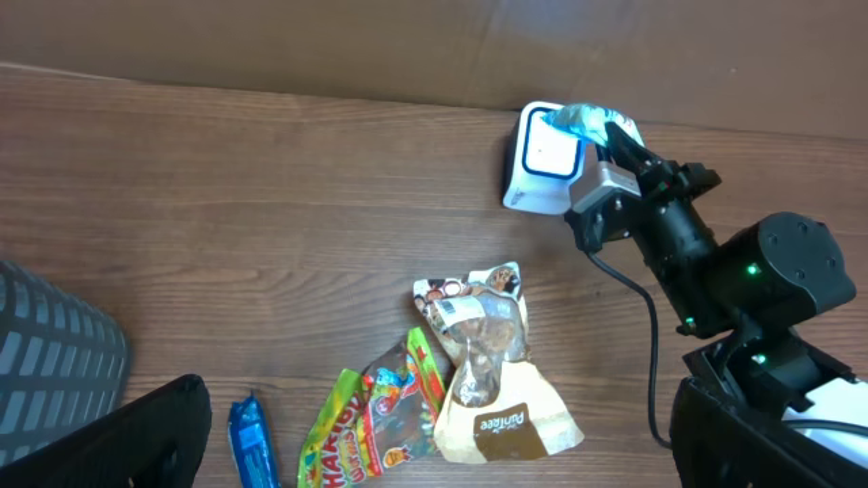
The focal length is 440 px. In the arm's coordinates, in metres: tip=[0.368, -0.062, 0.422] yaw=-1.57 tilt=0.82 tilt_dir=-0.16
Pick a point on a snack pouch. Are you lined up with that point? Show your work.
Snack pouch: pixel (372, 431)
Going straight down, the gripper lands at: (372, 403)
Gap right in the picture ≈ 0.002 m
Gap up in the picture ≈ -0.027 m
Picture right, in the arm's axes = (cos(yaw), sin(yaw)) = (cos(-1.57), sin(-1.57)) = (0.001, -1.000)
Picture up, in the arm's axes = (-sin(yaw), cos(yaw)) = (1.000, 0.001)
Move = gap right × picture right + gap up × picture up = 0.002 × (0.001, -1.000) + (-0.027) × (1.000, 0.001) = (-0.027, -0.002) m
Target = tip + move = (0.368, -0.062) + (-0.027, -0.002) = (0.341, -0.064) m
Length of the move = √((-0.027)² + (-0.002)²) = 0.027 m
Lined up (within 0.02 m)? 0.027 ≥ 0.02, so no
